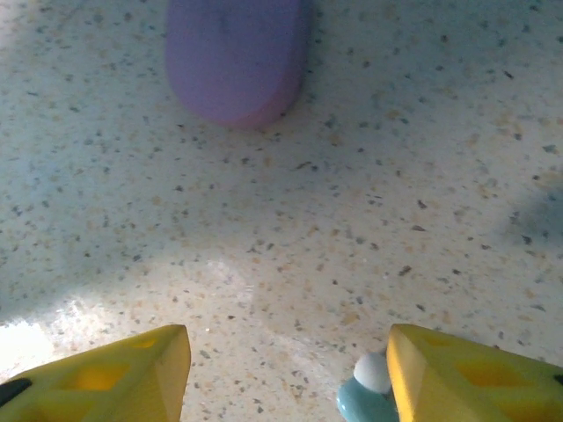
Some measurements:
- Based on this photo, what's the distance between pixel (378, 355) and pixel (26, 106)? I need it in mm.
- 178 millimetres
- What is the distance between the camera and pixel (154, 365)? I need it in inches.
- 2.8 inches
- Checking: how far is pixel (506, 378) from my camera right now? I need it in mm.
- 67 millimetres
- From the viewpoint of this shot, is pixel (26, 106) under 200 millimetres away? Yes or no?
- yes
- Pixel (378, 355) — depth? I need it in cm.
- 11.5 centimetres
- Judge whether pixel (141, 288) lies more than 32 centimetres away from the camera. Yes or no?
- no
